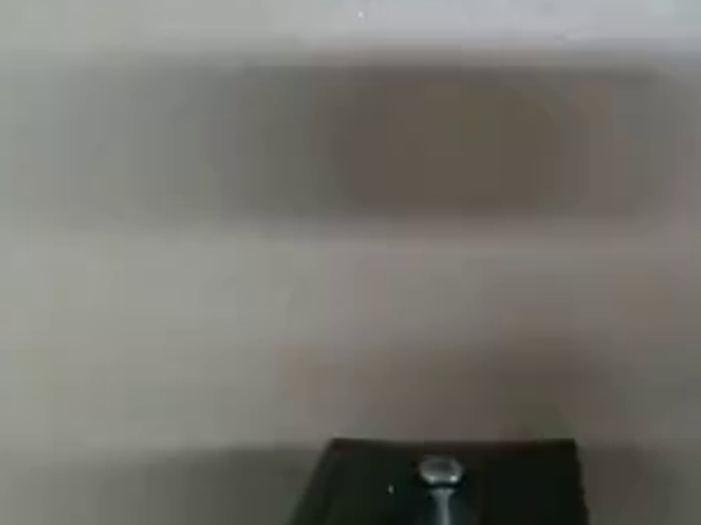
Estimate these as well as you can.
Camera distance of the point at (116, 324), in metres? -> 0.171
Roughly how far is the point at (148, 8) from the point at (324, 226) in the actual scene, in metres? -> 0.047
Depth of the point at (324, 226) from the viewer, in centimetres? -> 16.1
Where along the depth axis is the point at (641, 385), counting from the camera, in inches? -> 6.2
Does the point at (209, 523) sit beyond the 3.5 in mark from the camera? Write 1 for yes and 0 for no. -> 1
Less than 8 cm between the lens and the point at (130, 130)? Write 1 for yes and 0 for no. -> 0
